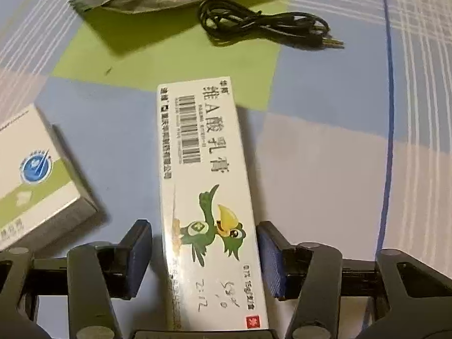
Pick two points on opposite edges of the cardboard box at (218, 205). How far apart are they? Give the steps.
Physical span ≈ 3.5 cm
Endpoints: (161, 212), (250, 202)
Span in pixels = sqrt((250 - 161)^2 + (212 - 202)^2) = 90 px
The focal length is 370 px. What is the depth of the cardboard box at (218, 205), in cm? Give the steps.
Depth = focal length * physical span / span in pixels = 370 * 3.5 / 90 = 14.4 cm
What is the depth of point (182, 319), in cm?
12.2
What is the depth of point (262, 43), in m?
0.236
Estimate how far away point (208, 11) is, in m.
0.235
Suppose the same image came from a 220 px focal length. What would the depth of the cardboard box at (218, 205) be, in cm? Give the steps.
Depth = focal length * physical span / span in pixels = 220 * 3.5 / 90 = 8.6 cm
